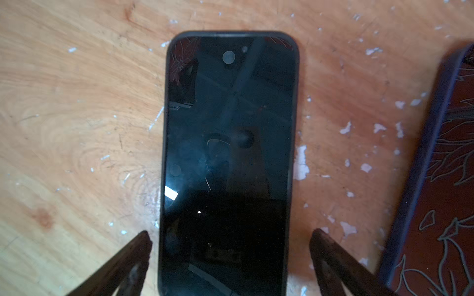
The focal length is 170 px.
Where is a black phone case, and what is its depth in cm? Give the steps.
Pixel: (296, 107)
Endpoints: (161, 160), (293, 167)
Apparent size = √((293 - 161)² + (167 - 160)²) = 132 px
Physical size ≈ 8.0 cm
Depth = focal length · physical size / apparent size = 170 · 8.0 / 132 = 10.3 cm
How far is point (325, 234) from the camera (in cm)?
8.6
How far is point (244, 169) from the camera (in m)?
0.098
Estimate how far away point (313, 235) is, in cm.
9.3
